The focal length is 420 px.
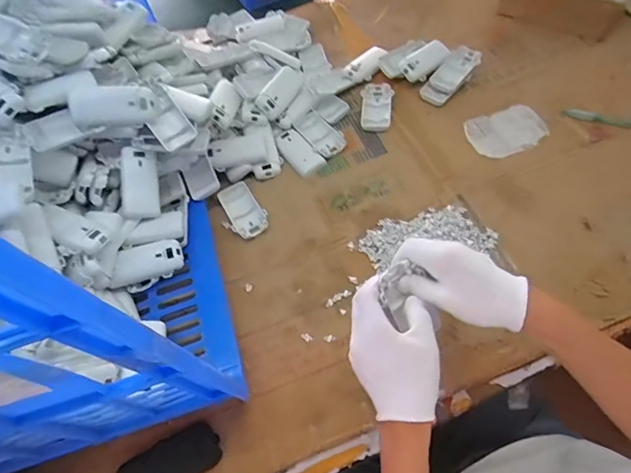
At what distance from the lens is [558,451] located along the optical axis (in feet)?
1.642

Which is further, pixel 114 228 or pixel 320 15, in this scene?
pixel 320 15

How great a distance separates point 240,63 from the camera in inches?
27.73

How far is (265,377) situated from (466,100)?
0.514 meters

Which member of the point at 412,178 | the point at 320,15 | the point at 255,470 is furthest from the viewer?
the point at 320,15

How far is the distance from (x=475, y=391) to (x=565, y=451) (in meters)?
0.143

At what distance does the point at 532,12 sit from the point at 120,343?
737 mm

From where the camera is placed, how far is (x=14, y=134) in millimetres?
486

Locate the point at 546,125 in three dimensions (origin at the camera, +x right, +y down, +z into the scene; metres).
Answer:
(0.338, -0.162, 0.606)

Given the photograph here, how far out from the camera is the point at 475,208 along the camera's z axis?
0.571 metres

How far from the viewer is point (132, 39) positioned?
23.80 inches

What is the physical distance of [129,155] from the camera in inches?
21.49

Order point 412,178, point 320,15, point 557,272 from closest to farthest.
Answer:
point 557,272
point 412,178
point 320,15

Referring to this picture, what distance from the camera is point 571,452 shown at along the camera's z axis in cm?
49.5

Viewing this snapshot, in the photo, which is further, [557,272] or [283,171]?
[283,171]

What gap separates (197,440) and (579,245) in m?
0.519

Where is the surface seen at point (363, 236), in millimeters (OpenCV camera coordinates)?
(66, 0, 574)

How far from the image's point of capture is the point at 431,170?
60.9 centimetres

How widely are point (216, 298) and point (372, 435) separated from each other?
0.249 meters

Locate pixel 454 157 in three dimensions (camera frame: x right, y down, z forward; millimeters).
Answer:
(205, -116, 615)

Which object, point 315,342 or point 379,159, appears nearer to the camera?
point 315,342

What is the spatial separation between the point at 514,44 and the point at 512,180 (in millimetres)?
272

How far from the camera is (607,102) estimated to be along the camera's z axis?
2.065 ft
